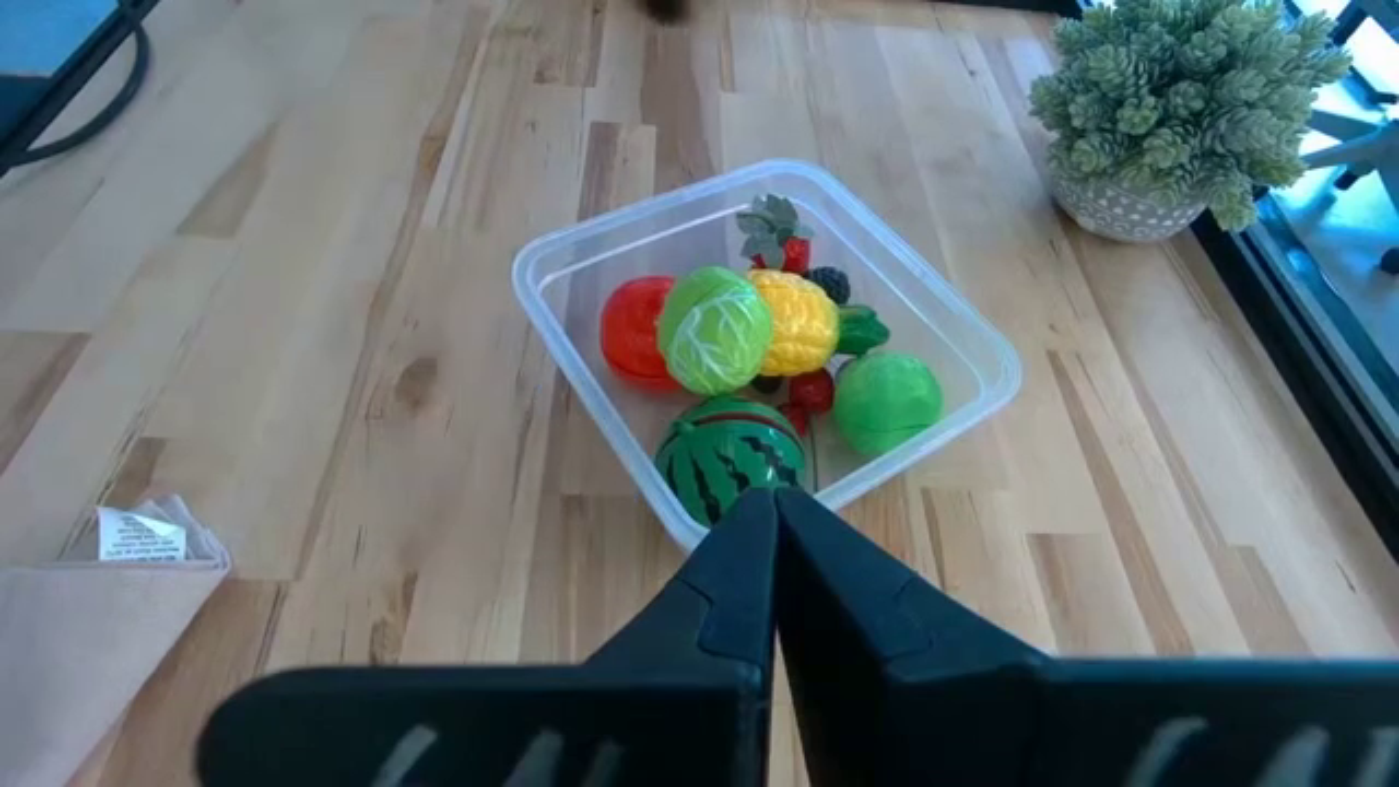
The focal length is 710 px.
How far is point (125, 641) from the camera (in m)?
0.25
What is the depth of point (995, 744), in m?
0.04
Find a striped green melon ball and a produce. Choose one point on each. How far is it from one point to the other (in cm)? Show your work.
Striped green melon ball: at (715, 318), depth ≈ 28.4 cm
Produce: at (886, 385), depth ≈ 32.6 cm
Gap in the image plane ≈ 8.3 cm
Depth gap = 32.6 - 28.4 = 4.2 cm
Distance = sqrt(gap in the image plane^2 + depth gap^2) = sqrt(8.3^2 + 4.2^2) = 9.3 cm
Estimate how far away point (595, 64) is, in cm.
56.0
